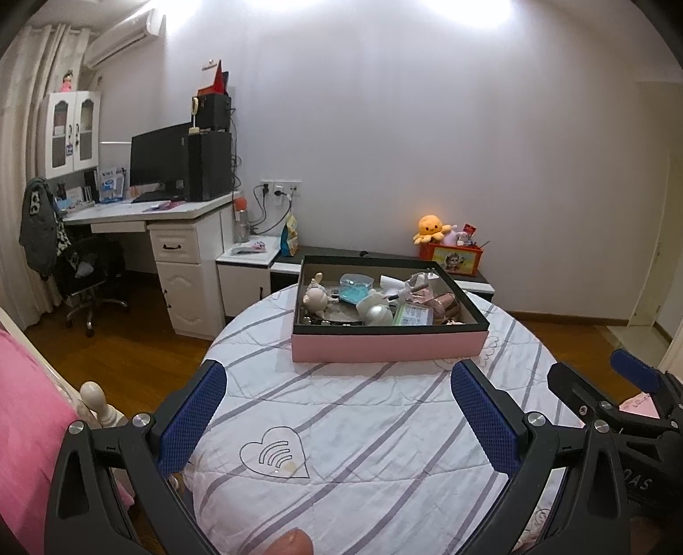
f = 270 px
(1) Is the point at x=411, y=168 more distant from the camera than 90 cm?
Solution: Yep
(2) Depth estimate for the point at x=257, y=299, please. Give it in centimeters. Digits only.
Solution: 139.4
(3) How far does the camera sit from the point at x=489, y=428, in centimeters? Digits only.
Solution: 7.2
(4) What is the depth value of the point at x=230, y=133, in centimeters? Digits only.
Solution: 130.0
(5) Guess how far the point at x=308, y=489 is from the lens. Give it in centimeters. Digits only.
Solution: 18.6
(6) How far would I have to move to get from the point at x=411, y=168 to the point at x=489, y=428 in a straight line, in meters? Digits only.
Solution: 1.538
